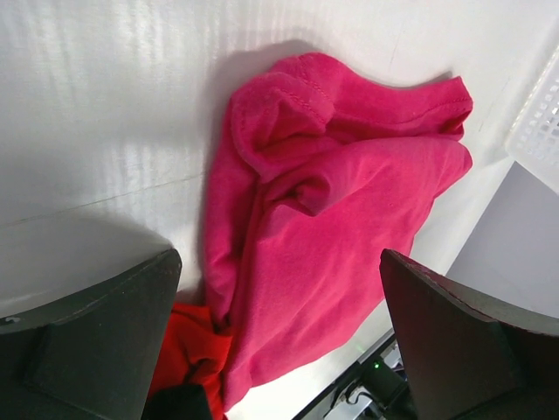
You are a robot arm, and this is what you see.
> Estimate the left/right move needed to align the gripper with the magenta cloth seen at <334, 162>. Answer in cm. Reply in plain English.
I need to move sideways to line up with the magenta cloth seen at <334, 162>, and the move is 2.4 centimeters right.
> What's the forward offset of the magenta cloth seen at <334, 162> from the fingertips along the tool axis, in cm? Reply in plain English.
Ignoring sideways offset, the magenta cloth seen at <334, 162> is ahead of the fingertips along the gripper's pointing direction by 2.7 centimeters.
